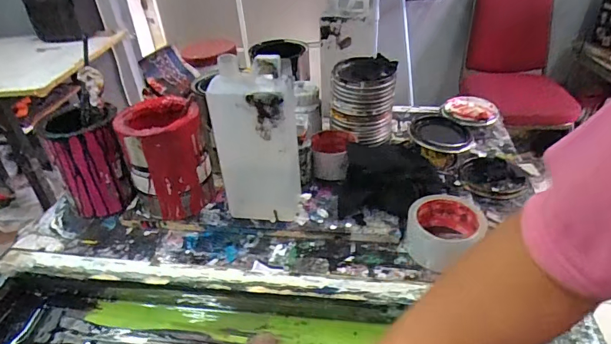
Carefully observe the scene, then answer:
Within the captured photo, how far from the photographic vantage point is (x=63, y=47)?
5.316 ft

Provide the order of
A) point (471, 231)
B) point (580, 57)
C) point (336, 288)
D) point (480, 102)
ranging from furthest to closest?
point (580, 57), point (480, 102), point (471, 231), point (336, 288)

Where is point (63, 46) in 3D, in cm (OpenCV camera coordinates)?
(-95.8, -49.8, 161.9)

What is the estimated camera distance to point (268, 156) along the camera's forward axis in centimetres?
50.8

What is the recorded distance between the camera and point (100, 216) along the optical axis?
2.037 feet

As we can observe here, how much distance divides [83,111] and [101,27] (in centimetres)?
145.4

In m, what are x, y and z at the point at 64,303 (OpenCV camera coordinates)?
(-0.287, 0.157, 0.487)

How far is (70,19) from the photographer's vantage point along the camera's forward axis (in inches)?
69.67

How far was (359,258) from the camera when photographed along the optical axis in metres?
0.52

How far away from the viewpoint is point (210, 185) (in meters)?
0.61

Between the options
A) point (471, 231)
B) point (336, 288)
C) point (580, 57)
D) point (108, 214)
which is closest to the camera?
point (336, 288)

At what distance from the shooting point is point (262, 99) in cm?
46.2

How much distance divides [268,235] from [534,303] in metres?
0.34

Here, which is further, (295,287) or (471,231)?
(471,231)

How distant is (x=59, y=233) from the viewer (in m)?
0.60

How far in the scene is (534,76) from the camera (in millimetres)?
1784

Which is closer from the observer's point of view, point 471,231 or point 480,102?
point 471,231

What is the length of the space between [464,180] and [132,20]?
1807mm

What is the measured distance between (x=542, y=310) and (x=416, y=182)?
34.1 cm

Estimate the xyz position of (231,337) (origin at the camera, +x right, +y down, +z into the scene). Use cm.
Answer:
(-8.0, 18.0, 44.4)

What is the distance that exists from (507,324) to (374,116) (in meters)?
0.41

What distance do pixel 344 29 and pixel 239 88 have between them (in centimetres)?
32.0

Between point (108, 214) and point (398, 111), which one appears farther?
point (398, 111)
